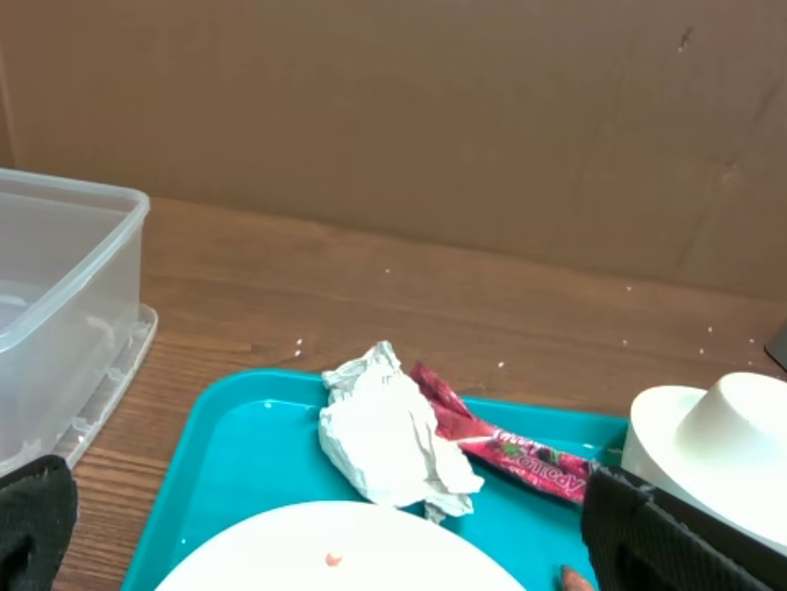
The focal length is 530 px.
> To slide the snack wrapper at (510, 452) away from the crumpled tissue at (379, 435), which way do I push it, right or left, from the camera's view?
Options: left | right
right
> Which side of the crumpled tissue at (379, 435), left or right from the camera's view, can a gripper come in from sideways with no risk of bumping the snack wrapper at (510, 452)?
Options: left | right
left
